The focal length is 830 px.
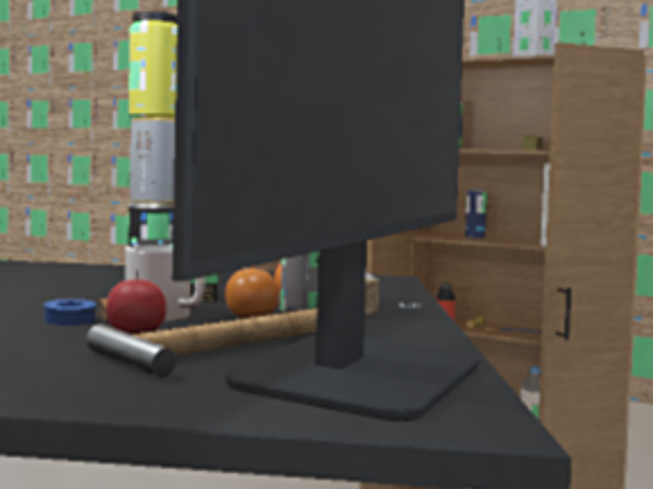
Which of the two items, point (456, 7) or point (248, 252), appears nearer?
point (248, 252)

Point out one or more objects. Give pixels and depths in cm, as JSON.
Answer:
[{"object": "can", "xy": [153, 161], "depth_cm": 113.2}, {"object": "jar", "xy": [153, 64], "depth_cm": 111.4}, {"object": "hammer", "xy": [193, 340], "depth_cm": 79.4}, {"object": "monitor", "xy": [309, 41], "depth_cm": 61.2}]

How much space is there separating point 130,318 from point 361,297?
241 millimetres

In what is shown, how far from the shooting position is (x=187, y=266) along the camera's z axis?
0.481m

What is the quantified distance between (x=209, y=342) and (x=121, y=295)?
0.112 m

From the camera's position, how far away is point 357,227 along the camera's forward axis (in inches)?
28.62

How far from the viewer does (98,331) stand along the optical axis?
30.52 inches

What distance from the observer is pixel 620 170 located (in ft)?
6.772

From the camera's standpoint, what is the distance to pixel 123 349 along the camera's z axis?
73.9cm

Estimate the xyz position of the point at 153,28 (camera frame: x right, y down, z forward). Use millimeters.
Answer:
(-237, -298, 1108)

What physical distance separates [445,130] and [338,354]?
334 millimetres

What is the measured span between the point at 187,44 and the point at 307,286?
1.882 ft

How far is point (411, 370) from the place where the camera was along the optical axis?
0.757 m

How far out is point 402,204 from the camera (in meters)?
0.835

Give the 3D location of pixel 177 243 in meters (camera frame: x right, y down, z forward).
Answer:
(-0.086, 0.000, 0.477)

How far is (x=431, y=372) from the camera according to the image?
2.470ft
